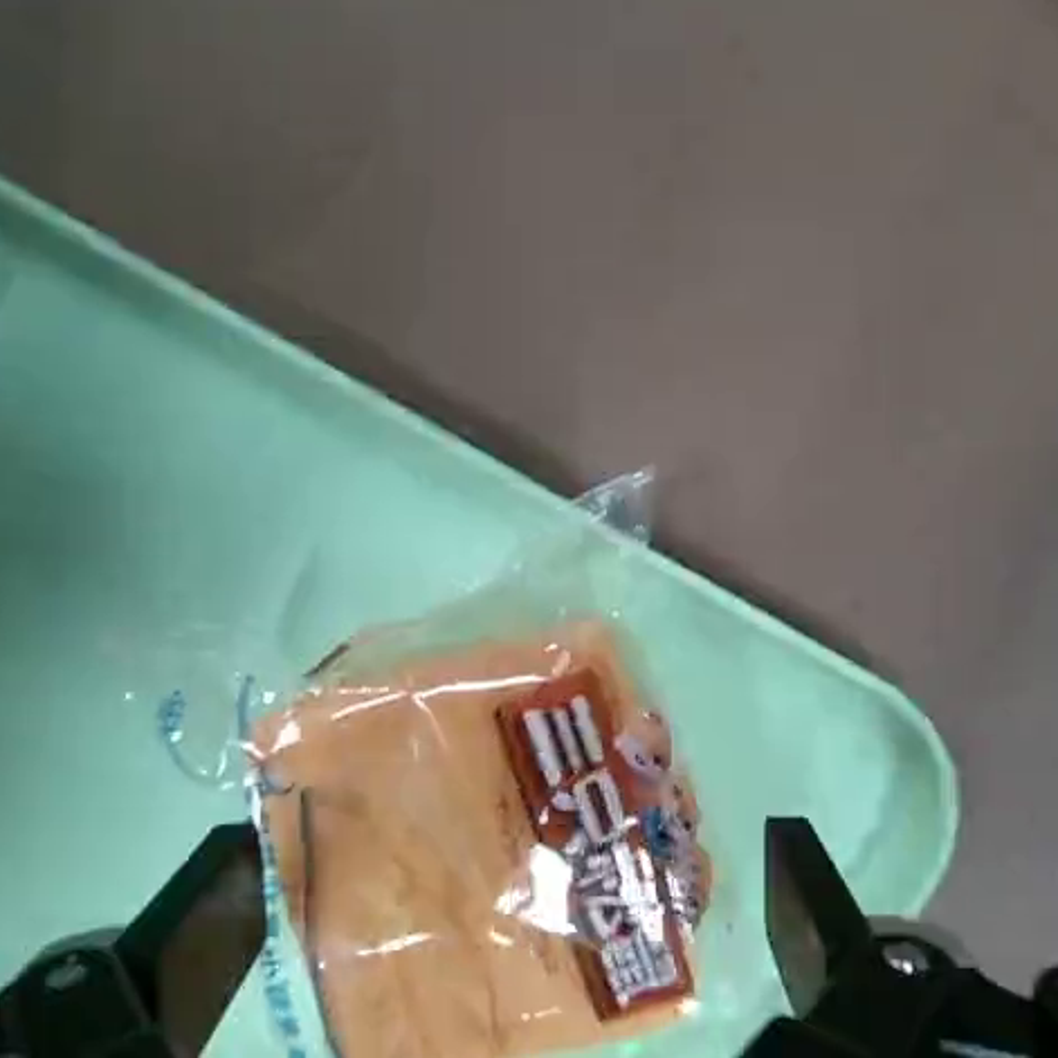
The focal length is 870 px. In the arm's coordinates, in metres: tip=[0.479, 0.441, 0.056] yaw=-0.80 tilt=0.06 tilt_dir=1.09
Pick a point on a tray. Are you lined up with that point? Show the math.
Tray: at (113, 490)
Going straight down, the gripper lands at: (521, 827)
Error right in the picture ≈ -0.098 m
Error up in the picture ≈ 0.060 m
Picture right, in the arm's axes = (cos(yaw), sin(yaw)) = (cos(-0.80), sin(-0.80)) = (0.697, -0.717)
Picture up, in the arm's axes = (-sin(yaw), cos(yaw)) = (0.717, 0.697)
Move = error right · picture right + error up · picture up = -0.098 · (0.697, -0.717) + 0.060 · (0.717, 0.697) = (-0.025, 0.112) m
Target = tip + move = (0.479, 0.441) + (-0.025, 0.112) = (0.454, 0.553) m
Distance to move = √((-0.025)² + 0.112²) = 0.115 m
Lined up (within 0.02 m)? 0.115 ≥ 0.02, so no
